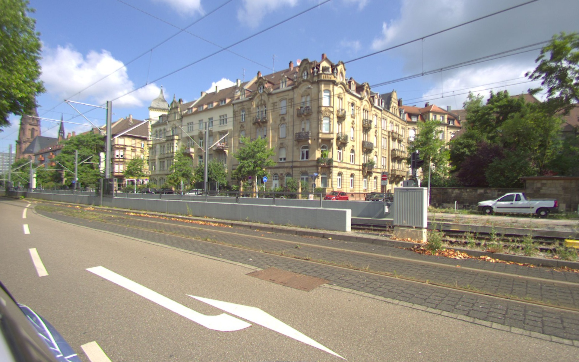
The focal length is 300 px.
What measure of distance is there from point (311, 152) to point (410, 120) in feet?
119

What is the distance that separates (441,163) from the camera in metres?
23.2

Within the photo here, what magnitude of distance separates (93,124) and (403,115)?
204ft

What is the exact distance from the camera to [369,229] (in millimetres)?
13361

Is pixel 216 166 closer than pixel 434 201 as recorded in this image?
No

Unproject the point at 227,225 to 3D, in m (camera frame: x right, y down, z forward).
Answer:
(-2.12, 1.64, 11.15)

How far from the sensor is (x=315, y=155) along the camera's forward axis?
4159 cm

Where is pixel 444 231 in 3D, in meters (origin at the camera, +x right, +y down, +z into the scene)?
(3.53, 1.10, 6.65)

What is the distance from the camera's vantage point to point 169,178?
55.4 metres

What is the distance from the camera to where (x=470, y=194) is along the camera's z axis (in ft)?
81.4

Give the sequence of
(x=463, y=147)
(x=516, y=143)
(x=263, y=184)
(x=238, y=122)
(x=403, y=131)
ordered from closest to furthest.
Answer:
(x=516, y=143), (x=463, y=147), (x=263, y=184), (x=238, y=122), (x=403, y=131)

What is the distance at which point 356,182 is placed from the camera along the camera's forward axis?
47.8 meters

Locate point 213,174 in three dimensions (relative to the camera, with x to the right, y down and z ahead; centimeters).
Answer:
(-1086, -83, 4599)

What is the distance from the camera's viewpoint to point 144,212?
50.4ft

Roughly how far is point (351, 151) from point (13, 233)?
44.8 m

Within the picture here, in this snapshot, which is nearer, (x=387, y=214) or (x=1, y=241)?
(x=1, y=241)

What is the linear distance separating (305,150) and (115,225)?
33.7 m

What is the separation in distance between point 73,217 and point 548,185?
3004cm

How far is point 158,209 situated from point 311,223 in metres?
9.50

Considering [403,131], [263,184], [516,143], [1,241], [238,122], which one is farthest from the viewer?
[403,131]

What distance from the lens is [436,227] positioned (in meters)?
6.62

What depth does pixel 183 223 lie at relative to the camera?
12.0 meters

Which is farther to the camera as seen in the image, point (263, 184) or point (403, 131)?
point (403, 131)
